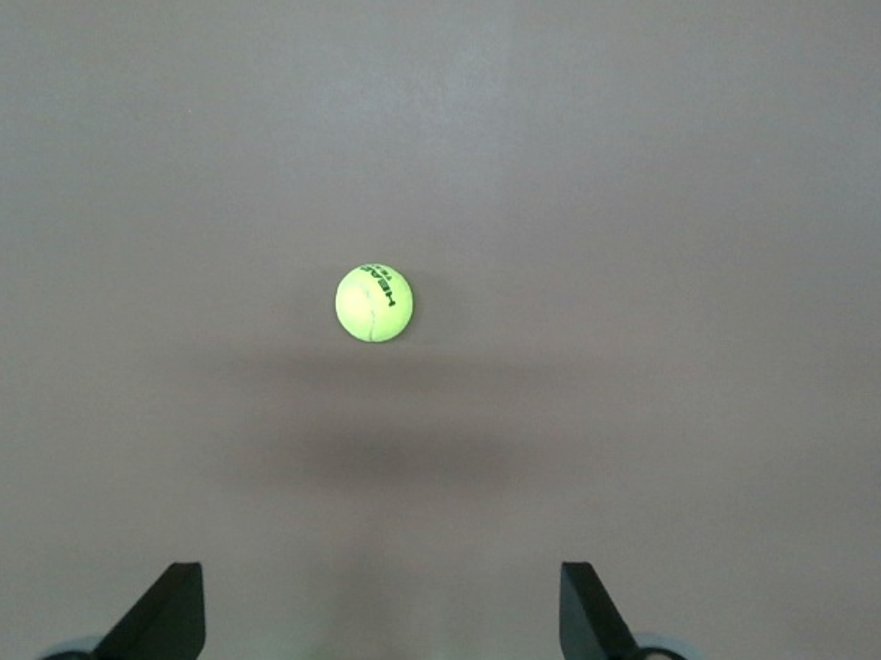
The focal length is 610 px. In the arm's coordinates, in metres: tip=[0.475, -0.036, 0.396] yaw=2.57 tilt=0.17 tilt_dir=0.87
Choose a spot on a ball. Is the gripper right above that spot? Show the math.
Ball: pixel (375, 303)
Spot straight below the gripper: (419, 300)
Offset right in the image ≈ -0.034 m
Offset up in the image ≈ 0.008 m
Image right, in the arm's axes = (cos(yaw), sin(yaw)) = (cos(2.57), sin(2.57)) = (-0.841, 0.541)
Image up, in the arm's axes = (-sin(yaw), cos(yaw)) = (-0.541, -0.841)
Move = offset right * image right + offset up * image up = -0.034 * (-0.841, 0.541) + 0.008 * (-0.541, -0.841) = (0.024, -0.025) m
New position = tip + move = (0.475, -0.036) + (0.024, -0.025) = (0.499, -0.061) m
Distance to move = sqrt(0.024^2 + (-0.025)^2) = 0.035 m
Lined up (within 0.02 m)? 0.035 >= 0.02, so no
